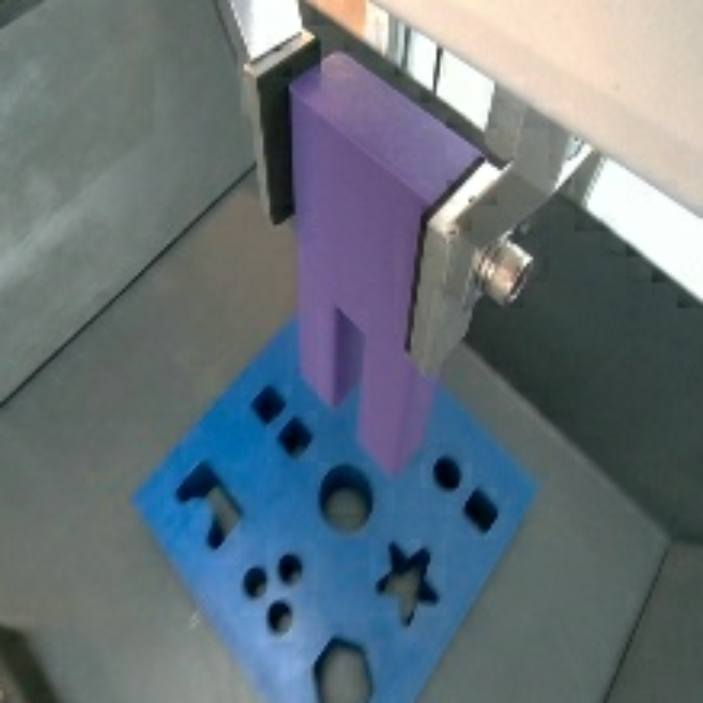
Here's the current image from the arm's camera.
[request] Depth-wise, which is further back, the point at 390,107 or the point at 210,463?
[reply] The point at 210,463.
[request] Give me the range from the camera to the point at 268,579.
[reply] Approximately 36.6 cm.
[request] Find the depth of the point at 672,633.
[reply] Approximately 38.7 cm.
[request] What's the range from the camera to the point at 312,274?
[reply] Approximately 16.6 cm.
[request] please estimate depth for the point at 454,569
[reply] Approximately 37.3 cm.
